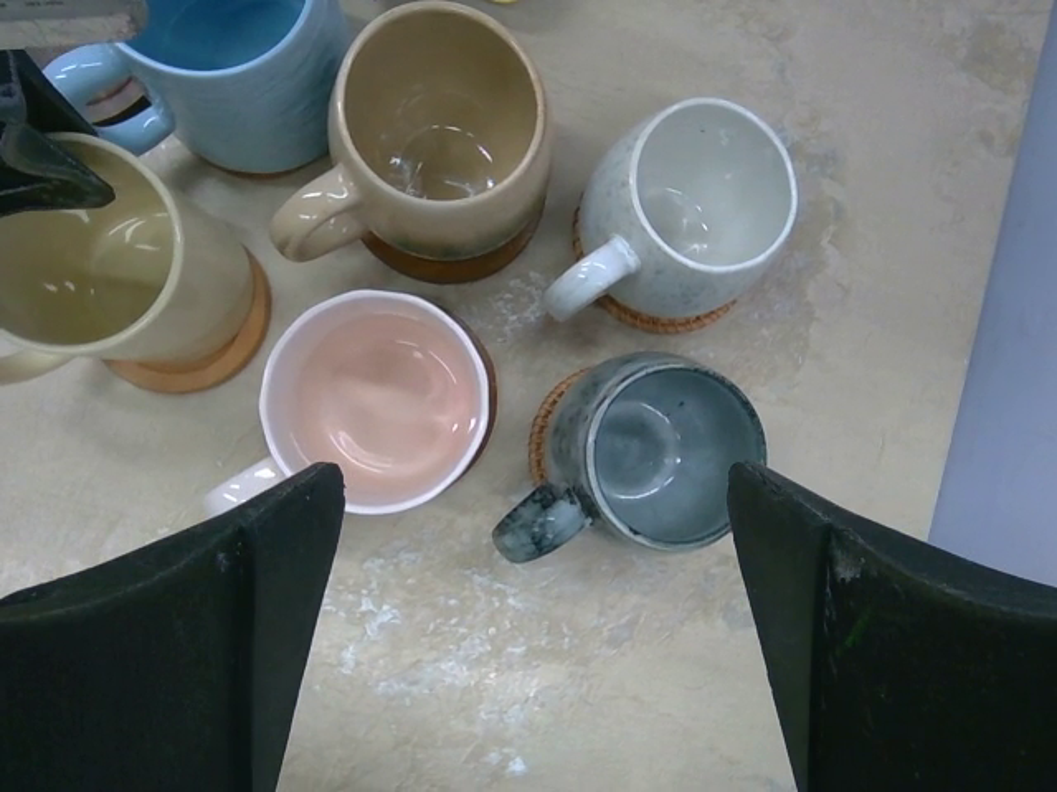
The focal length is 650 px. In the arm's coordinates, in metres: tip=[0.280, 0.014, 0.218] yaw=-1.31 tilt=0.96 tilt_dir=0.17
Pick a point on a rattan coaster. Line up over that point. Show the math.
Rattan coaster: at (185, 378)
Going straight down, the gripper lands at: (487, 458)
Gap right in the picture: about -0.154 m
Gap up in the picture: about 0.041 m
Picture right, in the arm's axes = (cos(yaw), sin(yaw)) = (cos(-1.31), sin(-1.31)) = (0.258, -0.966)
Picture up, in the arm's axes = (-sin(yaw), cos(yaw)) = (0.966, 0.258)
Move = gap right * picture right + gap up * picture up = -0.154 * (0.258, -0.966) + 0.041 * (0.966, 0.258) = (0.000, 0.159) m
Goal = tip + move = (0.280, 0.014) + (0.000, 0.159) = (0.280, 0.173) m
Distance to move = sqrt(0.000^2 + 0.159^2) = 0.159 m
Lined up already (within 0.02 m)? 0.159 >= 0.02, so no
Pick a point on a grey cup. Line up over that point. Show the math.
Grey cup: at (648, 433)
Going straight down, the gripper lands at: (487, 458)
Gap right in the picture: about 0.086 m
Gap up in the picture: about 0.013 m
Picture right, in the arm's axes = (cos(yaw), sin(yaw)) = (cos(-1.31), sin(-1.31)) = (0.258, -0.966)
Picture up, in the arm's axes = (-sin(yaw), cos(yaw)) = (0.966, 0.258)
Move = gap right * picture right + gap up * picture up = 0.086 * (0.258, -0.966) + 0.013 * (0.966, 0.258) = (0.035, -0.080) m
Goal = tip + move = (0.280, 0.014) + (0.035, -0.080) = (0.315, -0.066) m
Distance to move = sqrt(0.035^2 + (-0.080)^2) = 0.087 m
Lined up already (within 0.02 m)? 0.087 >= 0.02, so no
